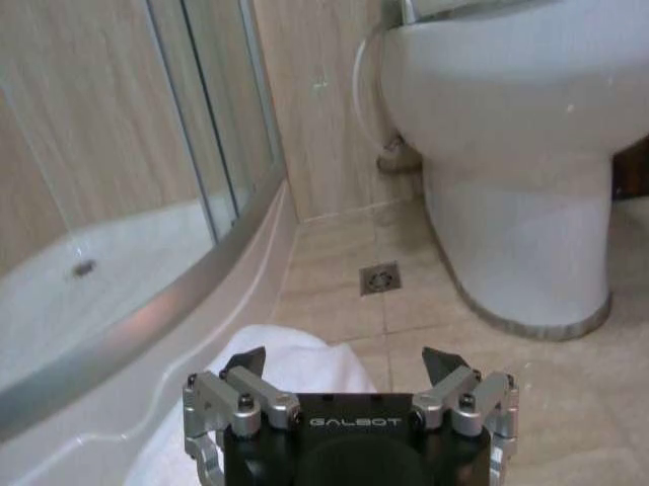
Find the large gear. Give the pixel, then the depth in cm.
I'd need a view that shows the large gear, and this one doesn't.
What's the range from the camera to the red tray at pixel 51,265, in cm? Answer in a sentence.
I can't tell, because I don't see any red tray.
What's the depth to the surface at 329,326, in cm? Tell me briefly.
Approximately 75.9cm.
Point to the towel, then give the depth in cm.
294,366, 44.5cm
